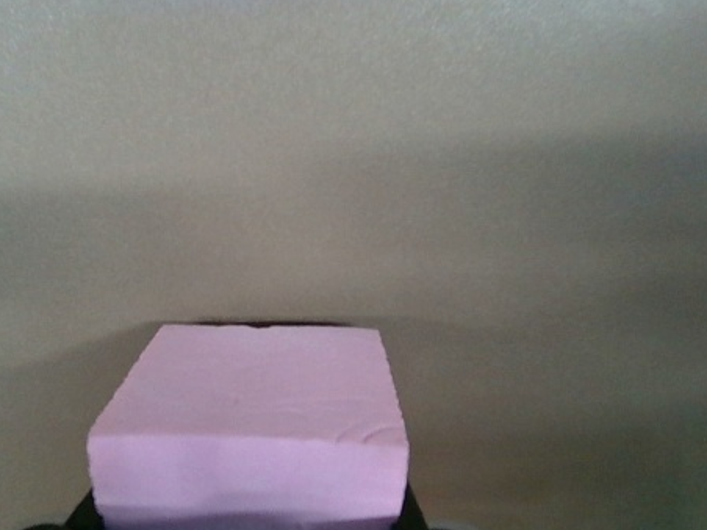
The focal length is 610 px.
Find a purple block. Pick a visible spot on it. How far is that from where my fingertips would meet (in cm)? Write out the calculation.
Where the fingertips would meet: pixel (257, 501), depth ≈ 16.4 cm
Purple block: pixel (251, 449), depth ≈ 11.5 cm
Forward = object depth − fingertip depth = 11.5 − 16.4 = -4.9 cm
Right of the fingertips ≈ 0.2 cm
Down from the fingertips ≈ -2.9 cm
Straight-line distance = √(forward² + right² + down²) = √((-4.9)² + 0.2² + (-2.9)²) = 5.7 cm
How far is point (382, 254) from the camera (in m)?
0.173
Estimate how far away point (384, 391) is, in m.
0.136
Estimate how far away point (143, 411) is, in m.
0.123
